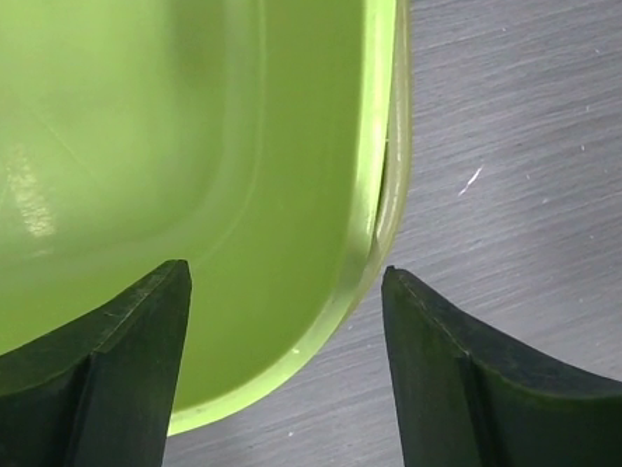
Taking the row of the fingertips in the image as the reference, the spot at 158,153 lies above it.
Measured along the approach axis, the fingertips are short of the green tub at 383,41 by 2.9 centimeters.
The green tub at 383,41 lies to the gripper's right.
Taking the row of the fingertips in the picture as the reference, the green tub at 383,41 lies above it.
